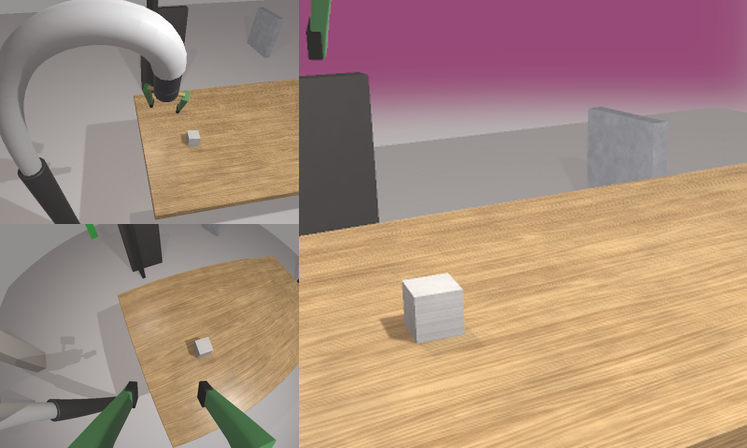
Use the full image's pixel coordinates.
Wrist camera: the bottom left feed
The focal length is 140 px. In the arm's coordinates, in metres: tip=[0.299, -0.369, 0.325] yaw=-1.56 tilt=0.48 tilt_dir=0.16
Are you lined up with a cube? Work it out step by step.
Cube: at (203, 347)
Spot straight below the gripper: (169, 388)
Offset right in the picture ≈ 0.096 m
Offset up in the picture ≈ 0.112 m
Picture right, in the arm's axes = (cos(yaw), sin(yaw)) = (cos(-1.56), sin(-1.56)) = (0.011, -1.000)
Picture up, in the arm's axes = (-sin(yaw), cos(yaw)) = (1.000, 0.011)
Move = offset right × picture right + offset up × picture up = 0.096 × (0.011, -1.000) + 0.112 × (1.000, 0.011) = (0.113, -0.095) m
New position = tip + move = (0.299, -0.369) + (0.113, -0.095) = (0.412, -0.464) m
Length of the move = √(0.113² + (-0.095)²) = 0.148 m
Lined up (within 0.02 m)? 0.148 ≥ 0.02, so no
